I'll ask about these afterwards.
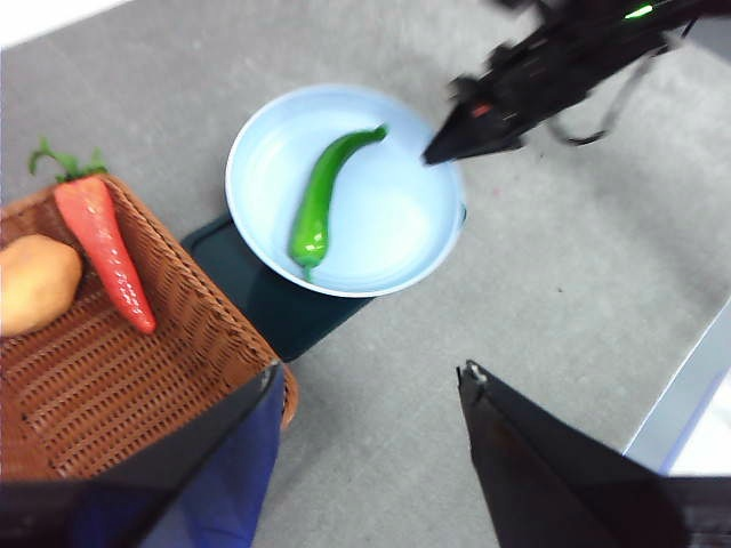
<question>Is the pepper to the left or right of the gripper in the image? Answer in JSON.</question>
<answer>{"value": "left"}</answer>
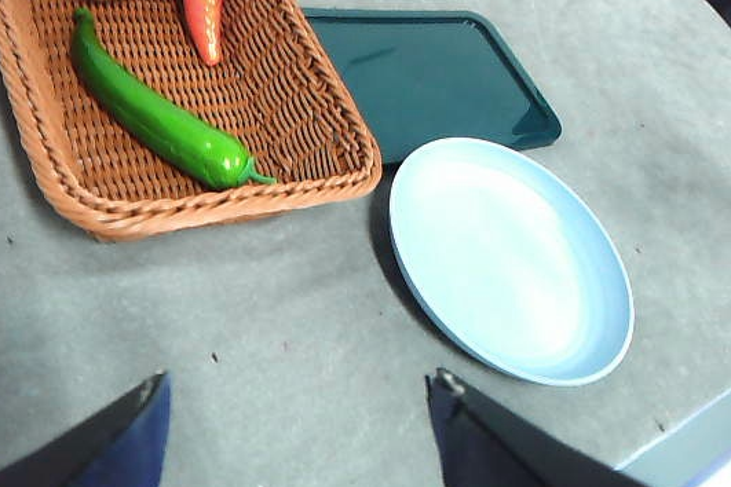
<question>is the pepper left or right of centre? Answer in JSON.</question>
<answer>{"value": "left"}</answer>
